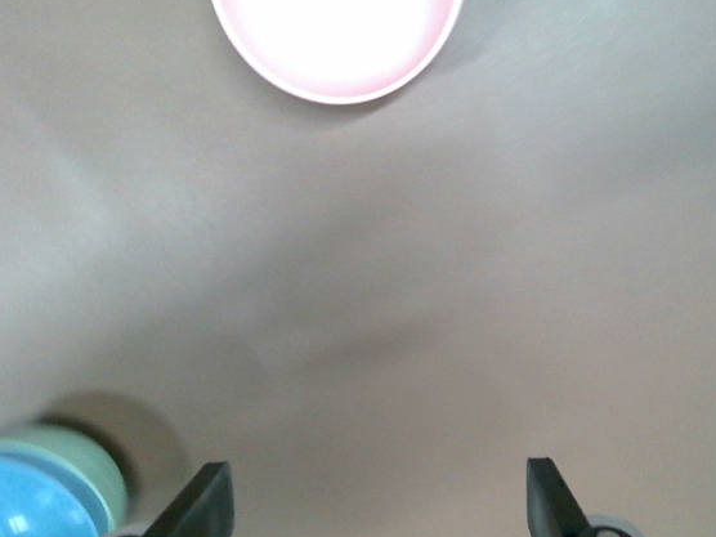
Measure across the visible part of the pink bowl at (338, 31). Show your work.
Physical size ≈ 11.8 cm
Edge pixels: (229, 39), (446, 39)
Size in the image = 446 - 229 = 217 px
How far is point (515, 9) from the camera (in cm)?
30.6
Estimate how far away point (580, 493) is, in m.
0.425
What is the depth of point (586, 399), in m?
0.394
